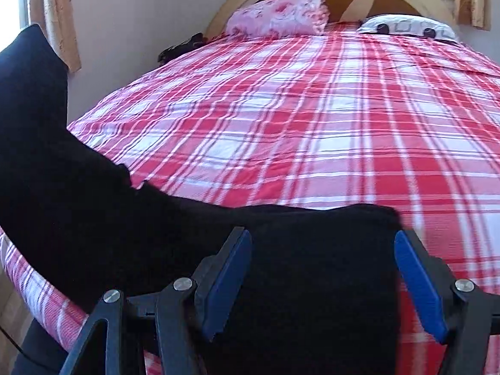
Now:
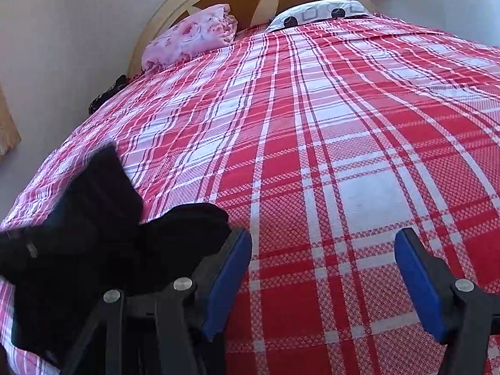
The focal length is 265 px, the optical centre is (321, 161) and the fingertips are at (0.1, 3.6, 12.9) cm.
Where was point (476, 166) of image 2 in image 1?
out of view
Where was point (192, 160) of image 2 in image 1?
[321, 150]
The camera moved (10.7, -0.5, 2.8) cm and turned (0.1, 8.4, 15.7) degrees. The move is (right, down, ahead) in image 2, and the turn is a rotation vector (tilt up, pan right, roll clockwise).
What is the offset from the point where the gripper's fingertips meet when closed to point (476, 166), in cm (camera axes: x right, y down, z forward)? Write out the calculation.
In image 1: out of view, so can't triangulate
Depth ≈ 17.5 cm
Right of the camera ≈ 11.7 cm
Down from the camera ≈ 0.3 cm
From the fingertips = (right, down, depth) - fingertips = (11.7, 0.3, 17.5) - (0.1, 3.6, 12.9) = (11.6, -3.3, 4.6) cm
Between the fingers? no
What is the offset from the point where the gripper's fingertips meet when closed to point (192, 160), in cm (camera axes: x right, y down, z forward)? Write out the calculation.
In image 1: (321, 150)
Lens distortion: too large to triangulate
Depth ≈ 29.5 cm
Right of the camera ≈ -15.6 cm
Down from the camera ≈ -0.1 cm
From the fingertips = (right, down, depth) - fingertips = (-15.6, -0.1, 29.5) - (0.1, 3.6, 12.9) = (-15.7, -3.7, 16.6) cm
Between the fingers? no
